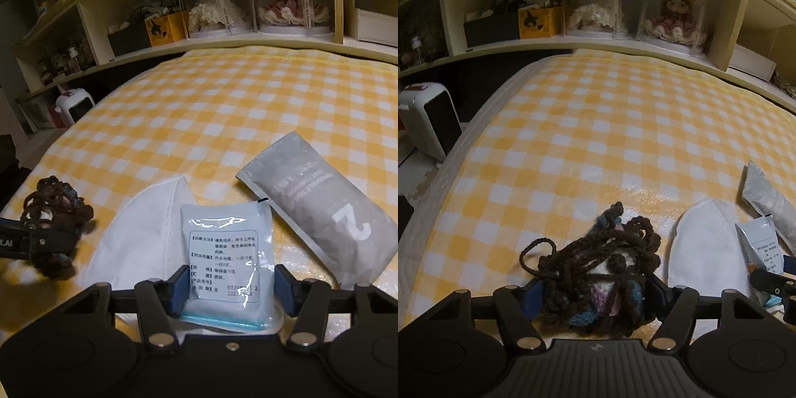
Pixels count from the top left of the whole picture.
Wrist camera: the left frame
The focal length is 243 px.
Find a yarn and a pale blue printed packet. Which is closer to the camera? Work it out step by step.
Yarn: pixel (53, 207), depth ≈ 17.0 cm
Pale blue printed packet: pixel (225, 244), depth ≈ 13.9 cm
Depths: 13.9 < 17.0
Closer: pale blue printed packet
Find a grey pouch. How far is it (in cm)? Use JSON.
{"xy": [323, 207], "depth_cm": 16.6}
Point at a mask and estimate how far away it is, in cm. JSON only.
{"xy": [140, 231], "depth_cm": 18.6}
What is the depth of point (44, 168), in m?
0.262
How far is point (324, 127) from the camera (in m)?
0.243
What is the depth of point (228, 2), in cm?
42.6
